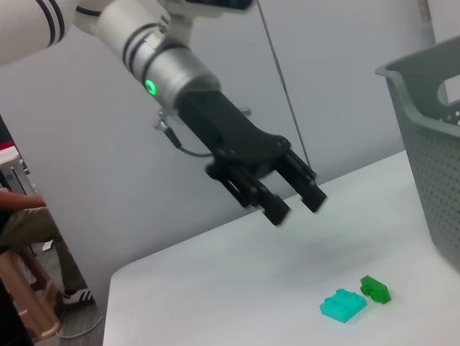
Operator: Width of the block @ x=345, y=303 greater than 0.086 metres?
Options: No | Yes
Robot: No
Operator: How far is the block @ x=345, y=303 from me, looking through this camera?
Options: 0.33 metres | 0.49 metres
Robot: 0.49 metres
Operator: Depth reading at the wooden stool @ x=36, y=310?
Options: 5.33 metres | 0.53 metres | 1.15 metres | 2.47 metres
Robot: 2.47 metres
